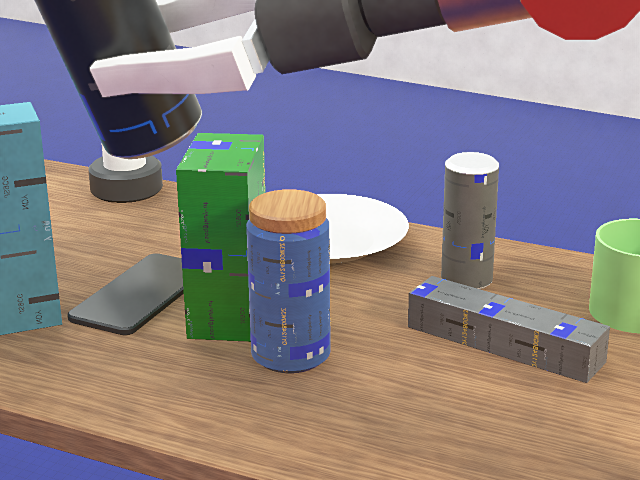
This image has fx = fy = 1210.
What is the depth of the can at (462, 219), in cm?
118.7
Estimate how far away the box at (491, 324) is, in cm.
111.6
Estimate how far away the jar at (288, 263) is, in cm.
107.8
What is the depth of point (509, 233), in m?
3.593
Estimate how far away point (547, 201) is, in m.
3.811
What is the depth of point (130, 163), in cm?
144.8
